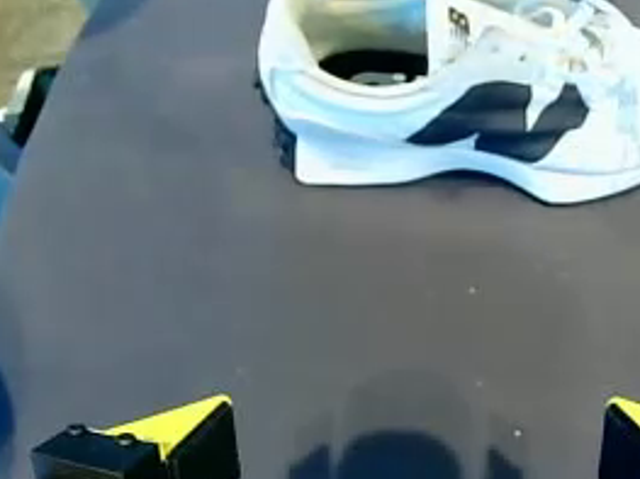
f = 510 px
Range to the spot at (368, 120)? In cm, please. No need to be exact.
25 cm
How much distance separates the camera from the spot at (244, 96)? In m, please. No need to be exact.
0.36 m
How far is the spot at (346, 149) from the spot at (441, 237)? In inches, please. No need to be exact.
3 in
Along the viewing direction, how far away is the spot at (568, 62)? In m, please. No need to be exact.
0.23 m
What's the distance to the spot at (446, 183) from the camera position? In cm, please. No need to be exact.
31 cm
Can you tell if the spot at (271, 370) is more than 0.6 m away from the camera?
No
